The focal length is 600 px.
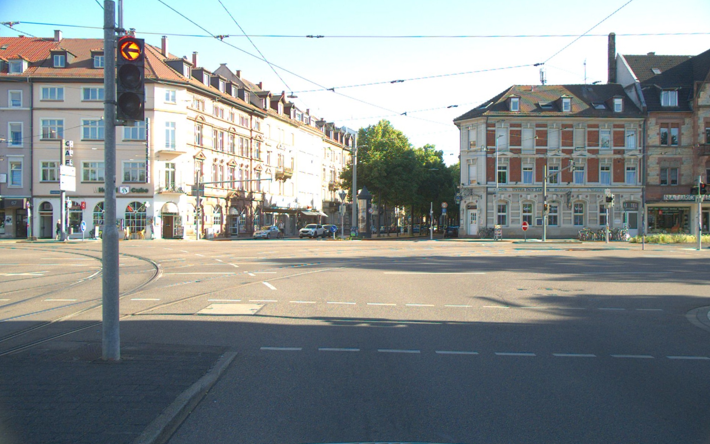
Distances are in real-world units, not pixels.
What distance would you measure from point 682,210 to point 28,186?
207 ft

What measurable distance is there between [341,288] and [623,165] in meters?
52.4

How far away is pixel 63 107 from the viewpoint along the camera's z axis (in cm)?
5719

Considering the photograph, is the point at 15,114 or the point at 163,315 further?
the point at 15,114

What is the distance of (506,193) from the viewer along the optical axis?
5774cm

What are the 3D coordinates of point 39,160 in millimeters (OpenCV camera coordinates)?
(-29853, -5529, 57181)

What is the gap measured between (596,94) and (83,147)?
50.7 meters

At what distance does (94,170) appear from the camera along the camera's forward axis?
188 feet

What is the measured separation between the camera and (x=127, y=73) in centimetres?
608

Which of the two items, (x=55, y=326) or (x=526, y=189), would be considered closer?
(x=55, y=326)

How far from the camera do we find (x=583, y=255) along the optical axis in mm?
24622

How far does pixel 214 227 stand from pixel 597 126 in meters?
40.4

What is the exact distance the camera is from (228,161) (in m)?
67.9

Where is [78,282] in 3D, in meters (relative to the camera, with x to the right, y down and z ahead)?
(-6.29, 1.31, 13.77)

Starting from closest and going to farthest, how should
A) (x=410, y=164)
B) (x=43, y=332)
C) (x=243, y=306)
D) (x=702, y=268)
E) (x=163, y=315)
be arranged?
(x=43, y=332), (x=163, y=315), (x=243, y=306), (x=702, y=268), (x=410, y=164)

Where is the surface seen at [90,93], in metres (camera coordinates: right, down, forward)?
(-25.08, -11.64, 57.35)

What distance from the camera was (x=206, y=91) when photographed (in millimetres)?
61744

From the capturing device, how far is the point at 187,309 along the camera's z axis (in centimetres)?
961

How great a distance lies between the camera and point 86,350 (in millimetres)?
6698

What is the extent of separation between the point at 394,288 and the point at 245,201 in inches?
2369

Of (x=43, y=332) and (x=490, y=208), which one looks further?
(x=490, y=208)

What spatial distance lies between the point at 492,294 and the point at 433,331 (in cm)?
455

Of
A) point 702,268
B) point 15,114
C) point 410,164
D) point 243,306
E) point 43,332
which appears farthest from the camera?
point 410,164
